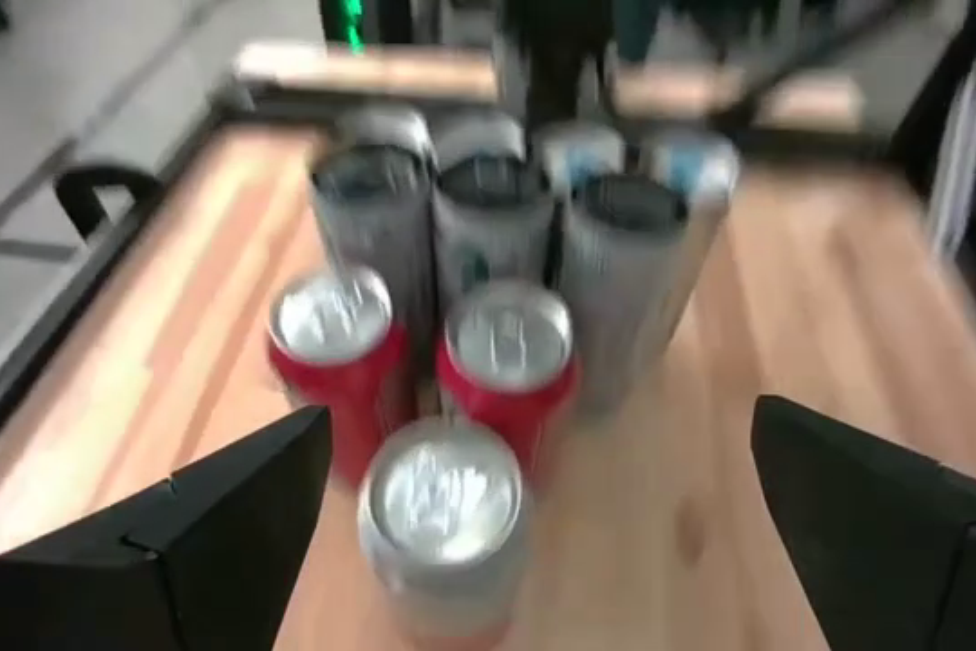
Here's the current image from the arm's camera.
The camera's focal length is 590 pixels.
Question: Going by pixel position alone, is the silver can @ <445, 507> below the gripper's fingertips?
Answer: yes

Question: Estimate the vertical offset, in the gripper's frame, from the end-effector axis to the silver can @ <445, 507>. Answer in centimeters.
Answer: down: 7.4

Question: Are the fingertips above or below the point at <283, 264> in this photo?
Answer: below

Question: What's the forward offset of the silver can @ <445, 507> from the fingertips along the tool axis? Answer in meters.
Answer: 0.076

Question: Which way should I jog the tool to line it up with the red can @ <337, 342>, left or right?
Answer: left

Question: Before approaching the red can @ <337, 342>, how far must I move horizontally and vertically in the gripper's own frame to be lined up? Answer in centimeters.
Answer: left: 7.0 / down: 3.5

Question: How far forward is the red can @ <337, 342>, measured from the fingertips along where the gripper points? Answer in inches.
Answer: 5.4

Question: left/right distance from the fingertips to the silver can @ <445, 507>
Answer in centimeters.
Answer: left: 2.1

